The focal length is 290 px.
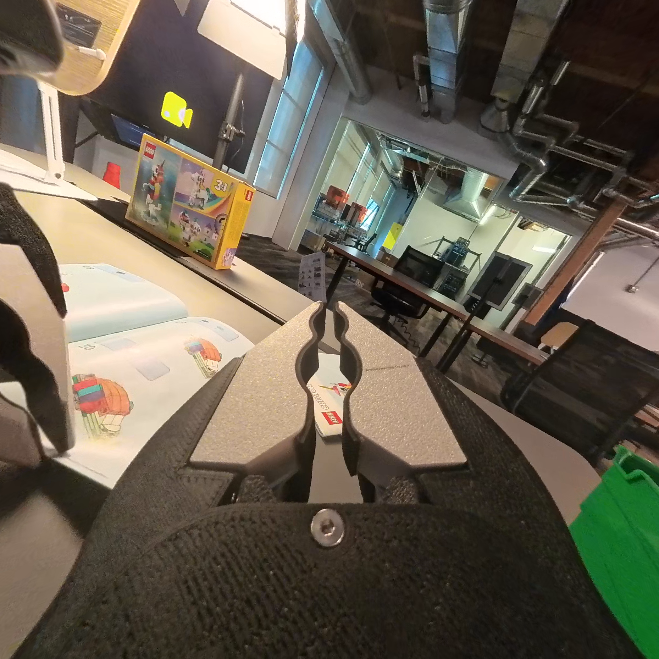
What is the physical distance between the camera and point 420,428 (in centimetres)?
7.2

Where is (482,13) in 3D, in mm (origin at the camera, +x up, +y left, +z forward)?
(3032, -1463, 2732)

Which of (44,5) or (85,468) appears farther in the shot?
(85,468)

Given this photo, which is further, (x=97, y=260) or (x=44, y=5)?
(x=97, y=260)

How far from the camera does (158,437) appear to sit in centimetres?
7.1

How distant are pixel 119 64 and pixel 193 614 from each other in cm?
193.3

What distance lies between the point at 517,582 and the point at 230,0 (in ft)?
2.912

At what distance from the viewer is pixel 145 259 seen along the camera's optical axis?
15.34 inches

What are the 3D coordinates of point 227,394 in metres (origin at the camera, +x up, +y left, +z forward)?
(-0.019, 0.029, 0.082)

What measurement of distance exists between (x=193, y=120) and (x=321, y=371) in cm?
197.2

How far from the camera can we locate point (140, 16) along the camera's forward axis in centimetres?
124.6

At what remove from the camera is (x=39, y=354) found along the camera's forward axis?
0.132 m

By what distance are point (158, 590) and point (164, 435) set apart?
3.4cm

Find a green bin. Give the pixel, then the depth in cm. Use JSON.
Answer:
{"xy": [631, 534], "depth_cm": 15.4}

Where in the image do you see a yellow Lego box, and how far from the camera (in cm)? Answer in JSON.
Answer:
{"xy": [189, 206], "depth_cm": 45.5}

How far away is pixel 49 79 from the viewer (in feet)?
1.263

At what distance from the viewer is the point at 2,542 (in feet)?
0.350

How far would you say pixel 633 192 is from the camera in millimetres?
3693

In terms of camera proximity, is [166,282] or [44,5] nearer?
[44,5]
